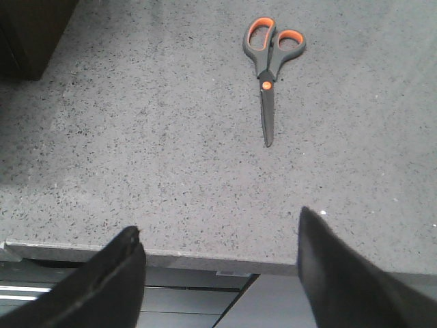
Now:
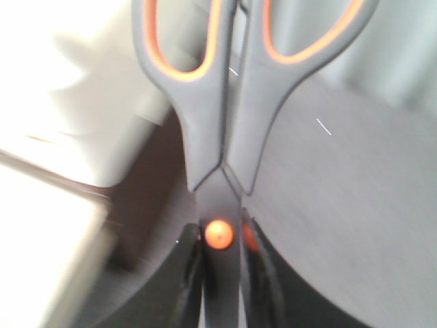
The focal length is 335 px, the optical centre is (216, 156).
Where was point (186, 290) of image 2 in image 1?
on the gripper
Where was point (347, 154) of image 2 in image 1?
out of view
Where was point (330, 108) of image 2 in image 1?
out of view
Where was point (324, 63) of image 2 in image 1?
moved
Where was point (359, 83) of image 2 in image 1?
out of view
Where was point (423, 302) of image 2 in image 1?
[355, 56]
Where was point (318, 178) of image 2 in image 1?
out of view
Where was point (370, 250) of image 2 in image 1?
[296, 27]
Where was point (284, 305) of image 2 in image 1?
on the gripper
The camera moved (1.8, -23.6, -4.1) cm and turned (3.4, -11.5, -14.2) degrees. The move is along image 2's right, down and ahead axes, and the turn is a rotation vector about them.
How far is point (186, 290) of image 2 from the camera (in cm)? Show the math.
Same point in image 1: it moves with the camera, so can't triangulate
Estimated depth ≈ 7.4 cm
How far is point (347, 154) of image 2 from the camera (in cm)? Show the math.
Same point in image 1: out of view, so can't triangulate
Estimated depth ≈ 56.7 cm
